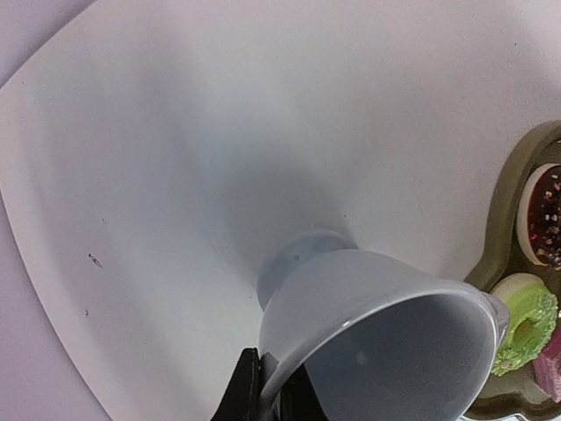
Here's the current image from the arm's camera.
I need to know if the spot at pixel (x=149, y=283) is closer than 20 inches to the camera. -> Yes
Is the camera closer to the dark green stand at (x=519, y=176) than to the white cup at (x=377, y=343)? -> No
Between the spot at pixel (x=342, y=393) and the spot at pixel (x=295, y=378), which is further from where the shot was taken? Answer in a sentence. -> The spot at pixel (x=342, y=393) is more distant.
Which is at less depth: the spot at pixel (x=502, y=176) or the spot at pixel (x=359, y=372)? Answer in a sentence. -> The spot at pixel (x=359, y=372) is closer to the camera.
